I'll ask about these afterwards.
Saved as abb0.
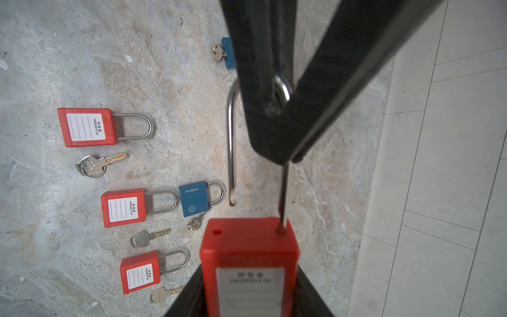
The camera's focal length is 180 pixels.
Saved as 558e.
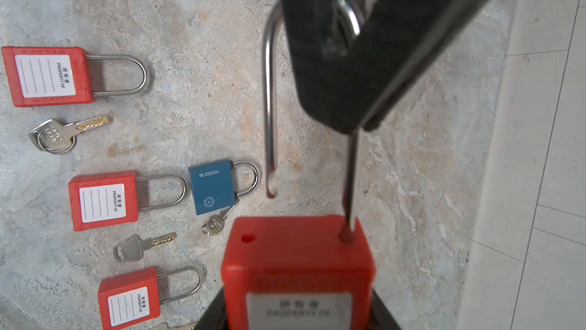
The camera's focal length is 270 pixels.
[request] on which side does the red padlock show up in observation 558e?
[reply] left
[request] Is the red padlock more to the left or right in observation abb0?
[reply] left
